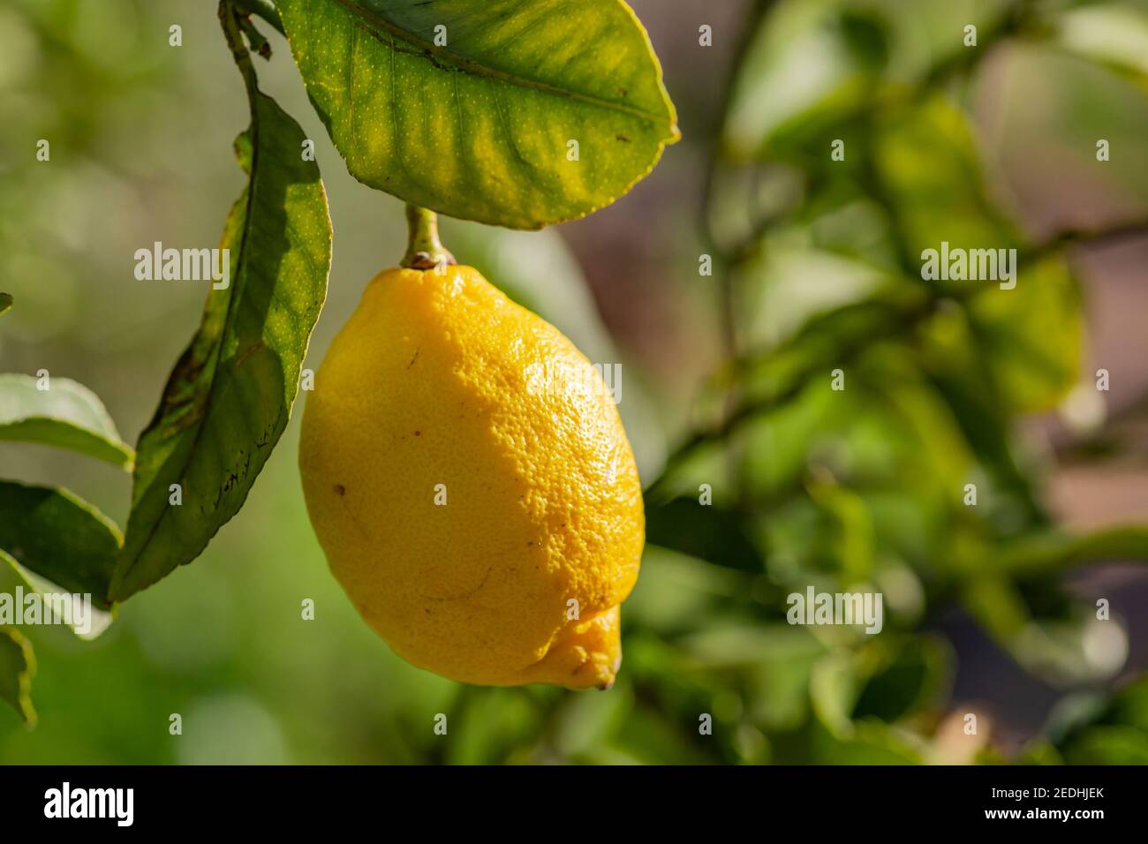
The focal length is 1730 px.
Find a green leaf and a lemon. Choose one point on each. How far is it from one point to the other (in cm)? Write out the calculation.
Green leaf: pixel (234, 357), depth ≈ 32.9 cm
Lemon: pixel (472, 484), depth ≈ 32.3 cm
Offset across the image ≈ 5.2 cm
Depth offset = 32.9 - 32.3 = 0.6 cm
Distance = sqrt(offset across the image^2 + depth offset^2) = sqrt(5.2^2 + 0.6^2) = 5.2 cm
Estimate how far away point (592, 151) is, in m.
0.311
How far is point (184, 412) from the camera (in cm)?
33.5
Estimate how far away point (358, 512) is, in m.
0.327
